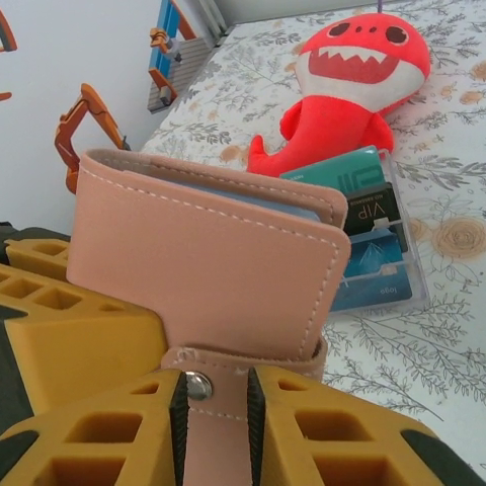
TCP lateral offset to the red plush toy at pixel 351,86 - 0.129 m to the right
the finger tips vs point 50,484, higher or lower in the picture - higher
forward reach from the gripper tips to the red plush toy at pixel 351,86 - 0.337 m
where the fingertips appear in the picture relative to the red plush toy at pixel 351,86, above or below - below
